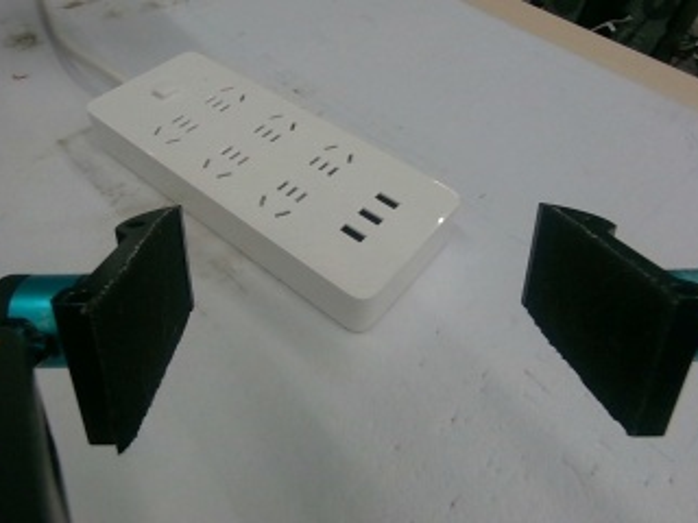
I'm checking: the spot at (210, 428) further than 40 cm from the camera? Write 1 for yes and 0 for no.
0
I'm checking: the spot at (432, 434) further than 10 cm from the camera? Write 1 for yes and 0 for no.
1
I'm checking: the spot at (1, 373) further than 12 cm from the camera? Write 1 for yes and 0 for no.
0
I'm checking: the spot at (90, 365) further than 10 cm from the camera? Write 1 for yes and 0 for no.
0
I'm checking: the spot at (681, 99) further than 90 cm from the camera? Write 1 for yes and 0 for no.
0
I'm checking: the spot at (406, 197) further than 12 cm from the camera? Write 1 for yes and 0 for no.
1
